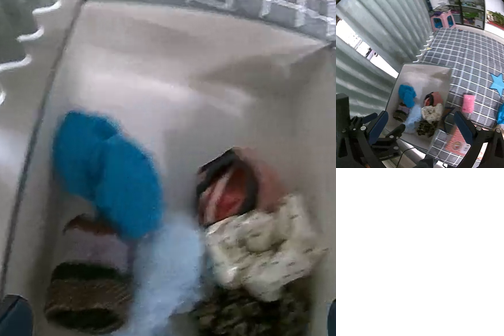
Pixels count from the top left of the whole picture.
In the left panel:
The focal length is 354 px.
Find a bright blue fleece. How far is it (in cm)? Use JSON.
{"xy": [108, 174], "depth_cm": 22.3}
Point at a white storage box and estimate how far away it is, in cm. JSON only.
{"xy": [334, 174], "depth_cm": 22.9}
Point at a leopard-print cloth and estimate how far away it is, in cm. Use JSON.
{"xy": [245, 329], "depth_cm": 22.0}
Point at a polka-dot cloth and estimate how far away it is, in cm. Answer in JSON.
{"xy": [262, 246], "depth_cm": 24.7}
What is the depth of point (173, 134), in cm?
30.3
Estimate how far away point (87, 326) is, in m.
0.210
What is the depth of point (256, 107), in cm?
31.8
